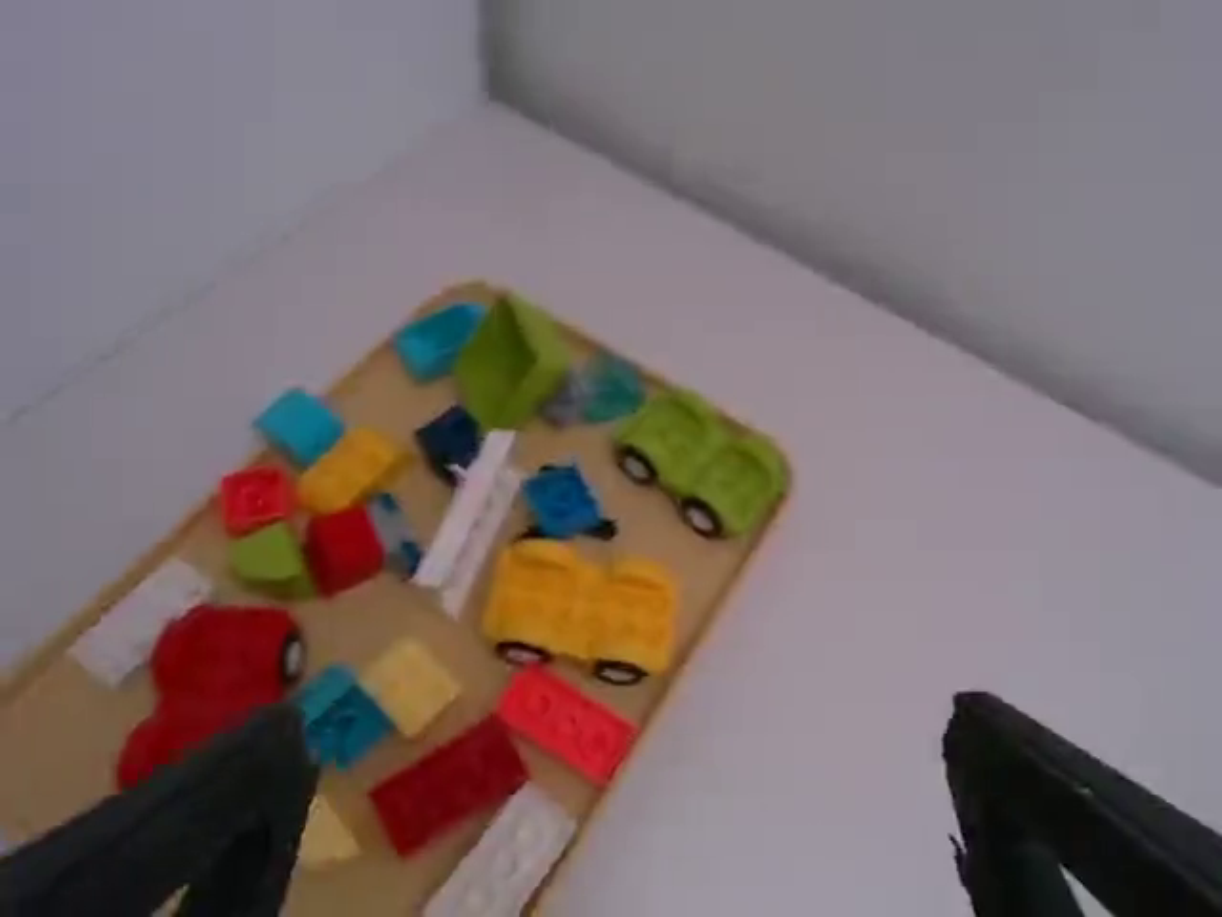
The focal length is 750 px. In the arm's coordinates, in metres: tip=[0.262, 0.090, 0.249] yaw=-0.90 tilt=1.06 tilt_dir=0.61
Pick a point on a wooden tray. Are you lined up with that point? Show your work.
Wooden tray: pixel (392, 618)
Going straight down, the gripper lands at: (564, 906)
Gap right in the image ~ -0.096 m
Gap up in the image ~ 0.131 m
Image right, in the arm's axes = (cos(yaw), sin(yaw)) = (cos(-0.90), sin(-0.90)) = (0.622, -0.783)
Image up, in the arm's axes = (-sin(yaw), cos(yaw)) = (0.783, 0.622)
Move = gap right * image right + gap up * image up = -0.096 * (0.622, -0.783) + 0.131 * (0.783, 0.622) = (0.043, 0.157) m
Target = tip + move = (0.262, 0.090) + (0.043, 0.157) = (0.305, 0.247) m
Distance to move = sqrt(0.043**2 + 0.157**2) = 0.163 m
Lined up (within 0.02 m)? 0.163 >= 0.02, so no
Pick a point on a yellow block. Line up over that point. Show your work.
Yellow block: pixel (352, 469)
Going straight down, the gripper lands at: (564, 906)
Gap right in the image ~ -0.127 m
Gap up in the image ~ 0.208 m
Image right, in the arm's axes = (cos(yaw), sin(yaw)) = (cos(-0.90), sin(-0.90)) = (0.622, -0.783)
Image up, in the arm's axes = (-sin(yaw), cos(yaw)) = (0.783, 0.622)
Move = gap right * image right + gap up * image up = -0.127 * (0.622, -0.783) + 0.208 * (0.783, 0.622) = (0.084, 0.229) m
Target = tip + move = (0.262, 0.090) + (0.084, 0.229) = (0.346, 0.319) m
Distance to move = sqrt(0.084**2 + 0.229**2) = 0.244 m
Lined up already (within 0.02 m)? 0.244 >= 0.02, so no
